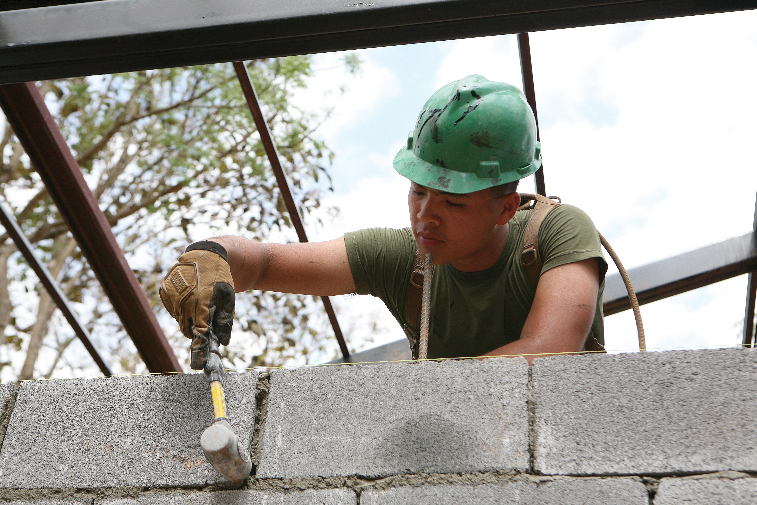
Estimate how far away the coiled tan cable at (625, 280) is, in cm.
297.1
